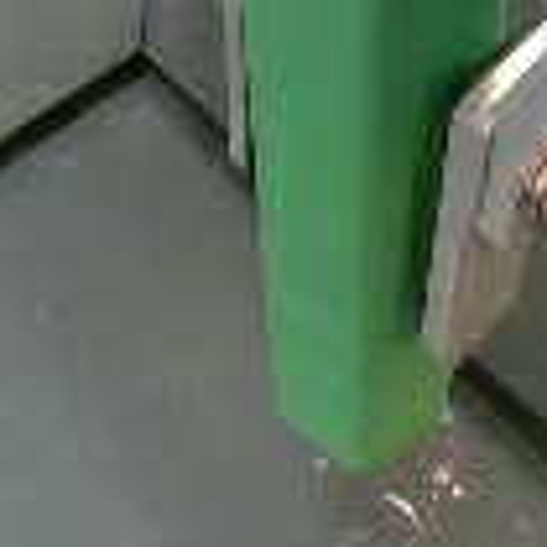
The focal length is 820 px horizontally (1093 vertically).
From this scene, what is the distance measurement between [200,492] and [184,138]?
121 mm

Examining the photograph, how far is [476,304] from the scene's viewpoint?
13.6 centimetres

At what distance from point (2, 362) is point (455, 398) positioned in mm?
140

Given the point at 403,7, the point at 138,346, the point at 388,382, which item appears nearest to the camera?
the point at 403,7

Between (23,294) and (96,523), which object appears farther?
(23,294)

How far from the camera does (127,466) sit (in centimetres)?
23.3

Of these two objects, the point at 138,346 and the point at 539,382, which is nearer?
the point at 539,382

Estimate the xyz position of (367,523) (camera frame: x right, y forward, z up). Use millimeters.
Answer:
(26, 223, -52)

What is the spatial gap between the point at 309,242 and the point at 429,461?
0.368ft

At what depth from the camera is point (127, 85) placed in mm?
333

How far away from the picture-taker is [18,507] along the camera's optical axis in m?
0.226

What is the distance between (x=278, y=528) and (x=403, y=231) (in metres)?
0.108

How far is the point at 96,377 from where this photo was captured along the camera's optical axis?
251 mm

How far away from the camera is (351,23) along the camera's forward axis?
0.110 m

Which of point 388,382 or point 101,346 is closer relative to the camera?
point 388,382

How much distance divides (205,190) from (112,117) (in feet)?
0.161

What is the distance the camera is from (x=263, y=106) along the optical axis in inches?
5.15

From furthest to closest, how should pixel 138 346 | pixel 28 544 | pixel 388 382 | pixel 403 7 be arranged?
pixel 138 346 → pixel 28 544 → pixel 388 382 → pixel 403 7

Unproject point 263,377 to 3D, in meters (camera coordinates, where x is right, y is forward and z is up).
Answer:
(-0.003, 0.251, -0.024)

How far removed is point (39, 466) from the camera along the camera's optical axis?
234 millimetres

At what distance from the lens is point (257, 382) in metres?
0.250

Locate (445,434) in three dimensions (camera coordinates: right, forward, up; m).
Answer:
(0.051, 0.239, -0.036)

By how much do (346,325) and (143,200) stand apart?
167 mm
